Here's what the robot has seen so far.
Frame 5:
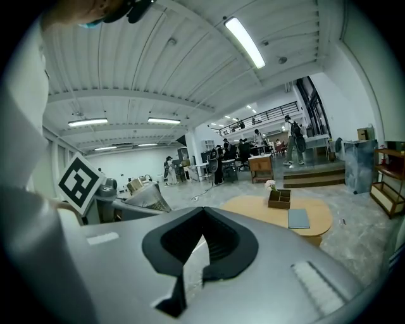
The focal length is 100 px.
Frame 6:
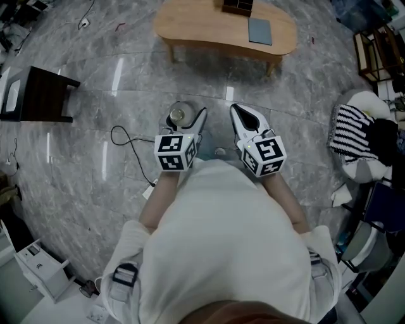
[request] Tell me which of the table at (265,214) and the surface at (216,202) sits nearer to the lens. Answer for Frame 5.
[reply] table at (265,214)
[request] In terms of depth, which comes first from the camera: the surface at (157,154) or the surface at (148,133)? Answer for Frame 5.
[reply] surface at (148,133)
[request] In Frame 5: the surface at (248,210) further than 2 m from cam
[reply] No.
